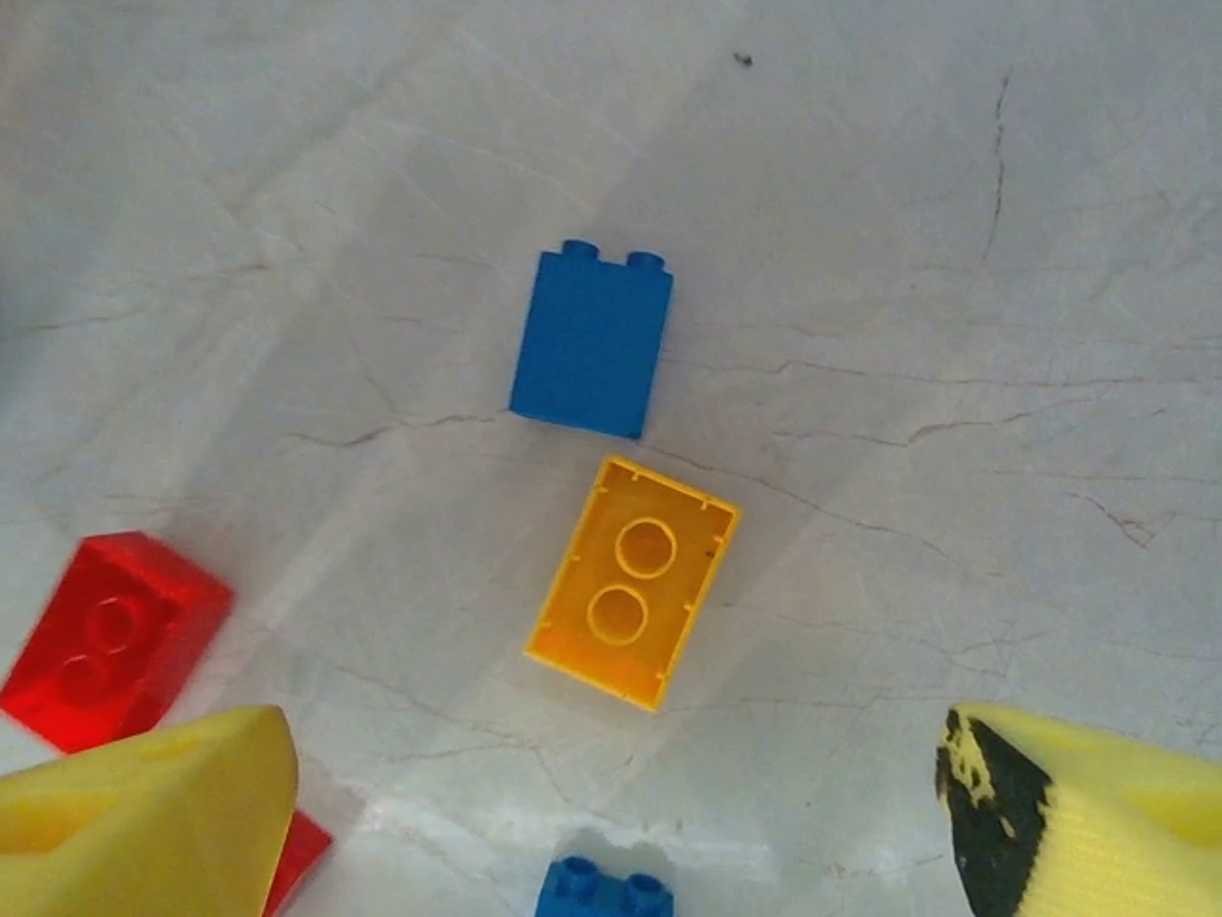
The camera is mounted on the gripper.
[request] How long is it, the yellow lego near (652, 535)?
[reply] roughly 4.8 centimeters
[request] depth from camera for the yellow lego near (652, 535)
[reply] roughly 16.5 centimeters
[request] How far back from the lens is the blue lego near (596, 319)?
[reply] roughly 17.2 centimeters
